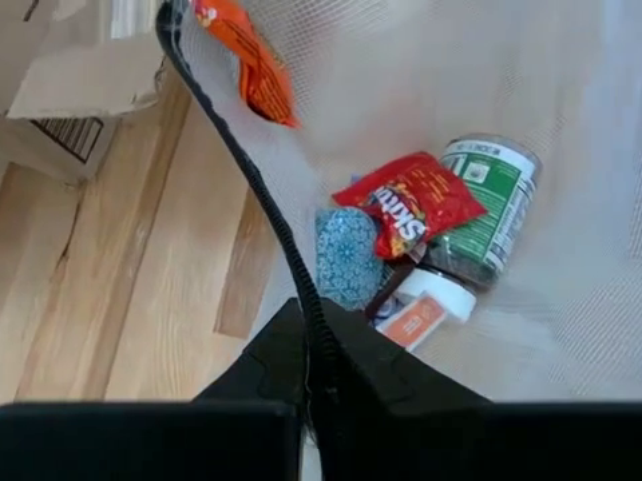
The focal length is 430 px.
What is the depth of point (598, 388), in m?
0.283
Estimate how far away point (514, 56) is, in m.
0.346
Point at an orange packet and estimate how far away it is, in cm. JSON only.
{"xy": [423, 314], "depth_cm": 25.4}
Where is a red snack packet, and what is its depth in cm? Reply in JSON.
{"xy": [411, 194], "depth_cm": 26.6}
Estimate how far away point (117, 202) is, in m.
0.358
